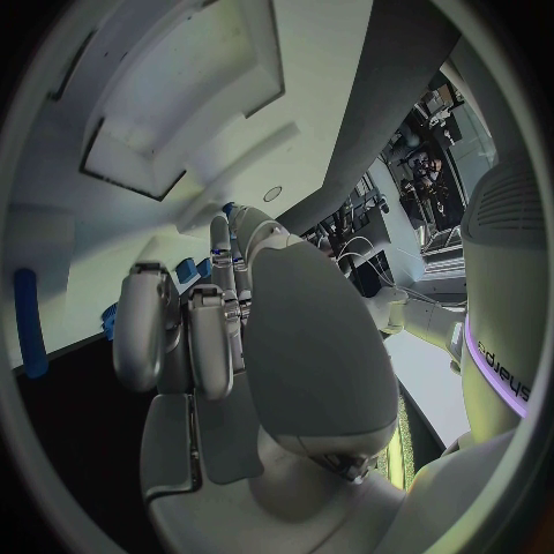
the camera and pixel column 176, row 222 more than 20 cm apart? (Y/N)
N
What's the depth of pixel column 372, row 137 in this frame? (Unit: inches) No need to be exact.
6 in
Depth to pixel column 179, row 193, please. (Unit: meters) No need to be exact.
0.09 m
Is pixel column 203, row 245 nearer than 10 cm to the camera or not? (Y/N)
N
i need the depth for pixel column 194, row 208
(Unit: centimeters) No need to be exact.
10 cm
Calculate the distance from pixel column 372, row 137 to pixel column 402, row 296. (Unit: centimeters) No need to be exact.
40 cm
